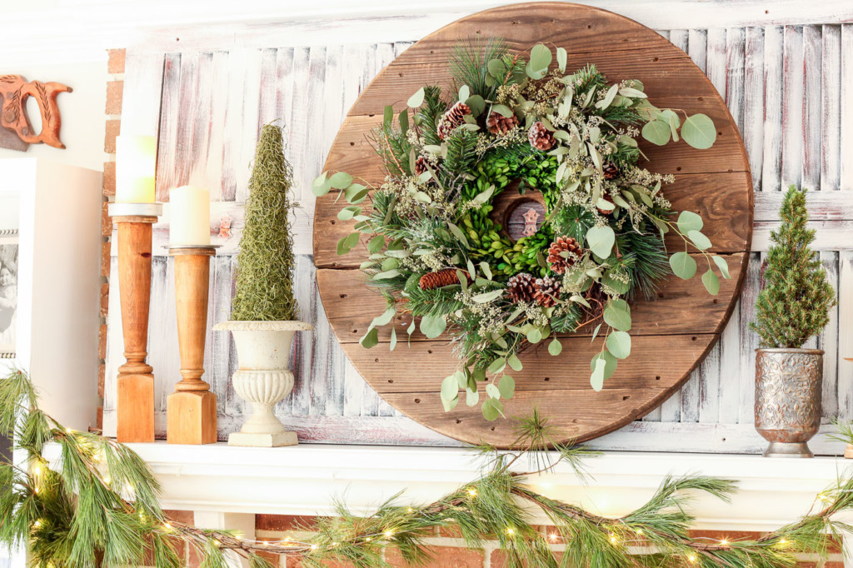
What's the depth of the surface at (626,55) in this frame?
~239 cm
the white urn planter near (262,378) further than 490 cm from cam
no
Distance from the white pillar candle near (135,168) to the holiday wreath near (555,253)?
~89 cm
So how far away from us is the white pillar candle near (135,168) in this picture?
~247 cm
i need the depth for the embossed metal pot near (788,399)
~220 cm
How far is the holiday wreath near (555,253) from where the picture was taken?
~221 cm
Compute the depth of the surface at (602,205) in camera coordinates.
~219 cm
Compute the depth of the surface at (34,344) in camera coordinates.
~247 cm
